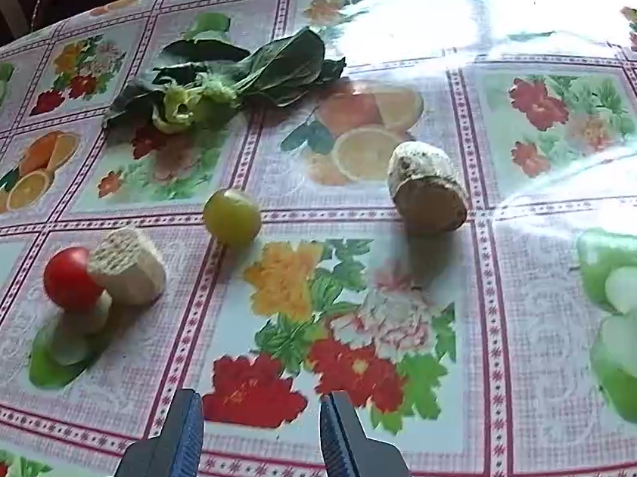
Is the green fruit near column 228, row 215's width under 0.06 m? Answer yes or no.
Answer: Yes.
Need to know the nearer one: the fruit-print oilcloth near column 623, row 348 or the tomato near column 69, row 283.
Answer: fruit-print oilcloth
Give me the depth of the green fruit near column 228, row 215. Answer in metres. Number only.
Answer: 0.209
